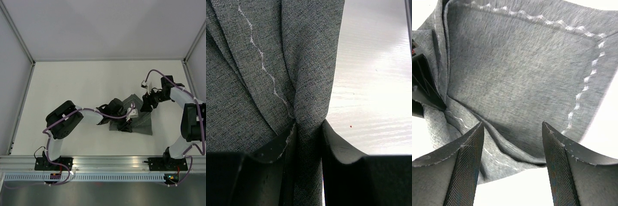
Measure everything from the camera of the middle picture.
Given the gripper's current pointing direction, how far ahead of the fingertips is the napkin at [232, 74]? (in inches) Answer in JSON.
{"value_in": 1.2}
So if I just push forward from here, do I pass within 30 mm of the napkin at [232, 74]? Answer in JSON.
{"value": false}
